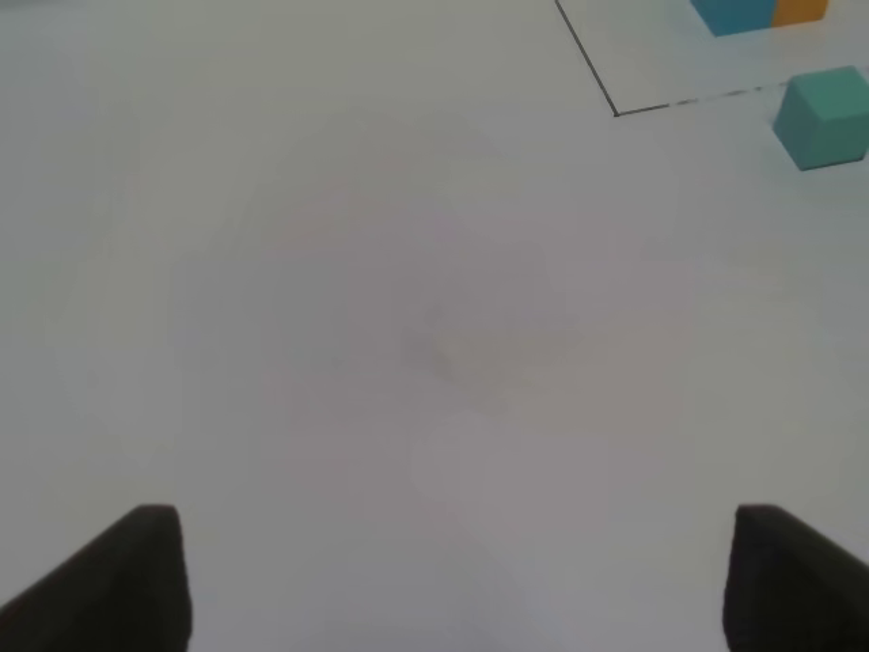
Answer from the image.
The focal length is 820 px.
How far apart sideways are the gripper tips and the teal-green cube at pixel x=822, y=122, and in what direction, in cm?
21 cm right.
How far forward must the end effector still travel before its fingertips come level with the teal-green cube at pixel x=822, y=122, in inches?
15 in along the approach axis.
